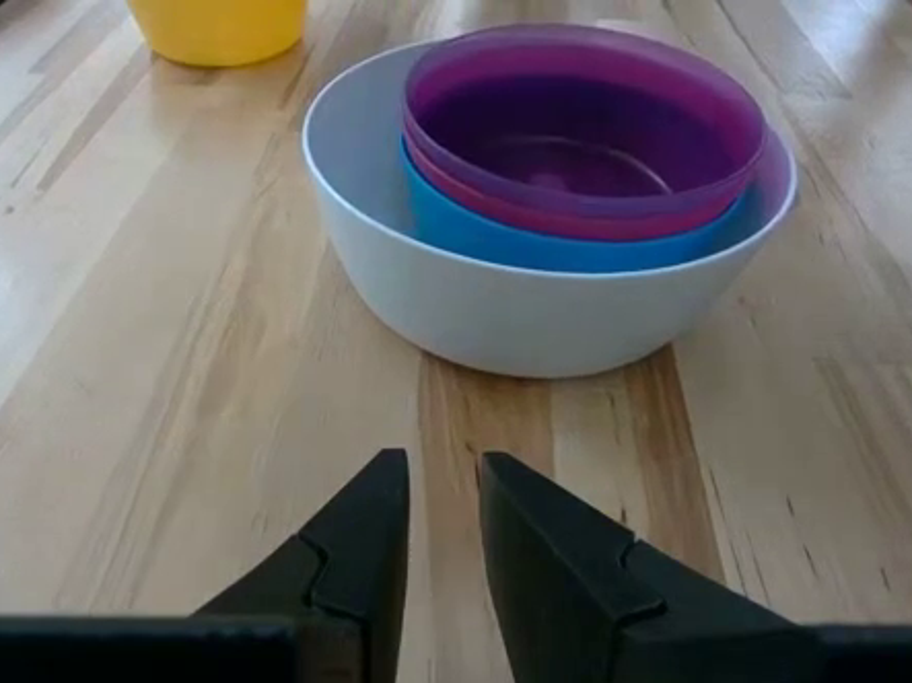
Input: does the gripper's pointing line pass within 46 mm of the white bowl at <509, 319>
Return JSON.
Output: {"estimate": true}
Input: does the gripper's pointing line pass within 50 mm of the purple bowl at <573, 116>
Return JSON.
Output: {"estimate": false}
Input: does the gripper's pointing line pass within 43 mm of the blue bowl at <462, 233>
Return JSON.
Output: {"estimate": true}
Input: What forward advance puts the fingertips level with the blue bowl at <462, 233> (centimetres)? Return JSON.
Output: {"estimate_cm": 10.9}
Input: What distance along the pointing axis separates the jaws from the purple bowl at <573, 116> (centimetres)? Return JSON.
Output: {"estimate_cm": 20.0}
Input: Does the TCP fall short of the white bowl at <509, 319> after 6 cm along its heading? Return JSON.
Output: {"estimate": true}
